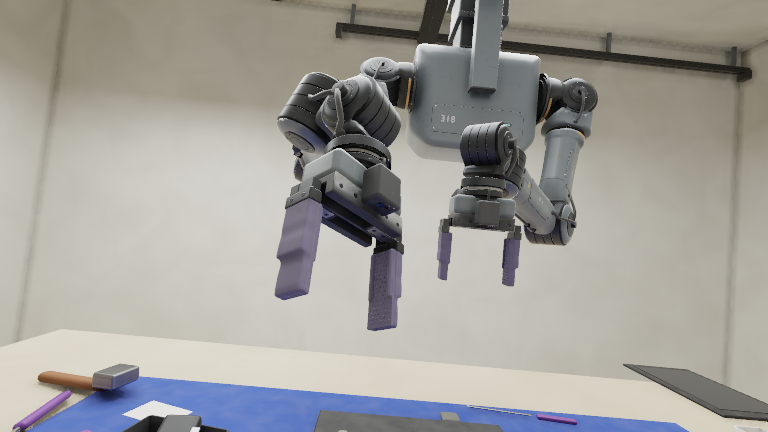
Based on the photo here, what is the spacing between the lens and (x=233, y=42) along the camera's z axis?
250.9 centimetres

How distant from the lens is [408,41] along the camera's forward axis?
8.346ft

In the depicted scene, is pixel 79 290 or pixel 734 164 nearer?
pixel 79 290

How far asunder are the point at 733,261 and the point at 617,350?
99.4 centimetres

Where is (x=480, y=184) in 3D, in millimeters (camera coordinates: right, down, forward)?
(147, -48, 570)

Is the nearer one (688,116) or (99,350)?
(99,350)

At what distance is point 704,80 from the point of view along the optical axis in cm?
259.0

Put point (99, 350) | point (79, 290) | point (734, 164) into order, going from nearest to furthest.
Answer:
point (99, 350) → point (79, 290) → point (734, 164)

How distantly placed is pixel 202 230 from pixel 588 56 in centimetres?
280.4

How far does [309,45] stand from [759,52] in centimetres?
298.5

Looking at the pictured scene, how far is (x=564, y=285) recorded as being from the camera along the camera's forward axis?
248.7 centimetres

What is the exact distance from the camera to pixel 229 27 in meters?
2.513

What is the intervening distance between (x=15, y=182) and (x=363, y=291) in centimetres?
220.9

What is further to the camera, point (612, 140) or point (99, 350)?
point (612, 140)

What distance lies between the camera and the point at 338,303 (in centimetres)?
243.9

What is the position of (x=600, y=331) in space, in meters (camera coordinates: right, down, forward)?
(1.431, 0.763, 2.478)

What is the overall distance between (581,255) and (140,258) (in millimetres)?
2889

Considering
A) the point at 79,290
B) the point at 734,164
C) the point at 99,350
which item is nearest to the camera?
the point at 99,350

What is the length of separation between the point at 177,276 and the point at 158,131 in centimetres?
95.8

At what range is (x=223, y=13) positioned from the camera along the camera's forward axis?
251.7cm

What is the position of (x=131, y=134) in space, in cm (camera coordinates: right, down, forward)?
(-165.5, -53.4, 245.7)

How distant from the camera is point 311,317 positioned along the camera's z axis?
2.429 metres

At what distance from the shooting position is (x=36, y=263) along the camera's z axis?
94.37 inches
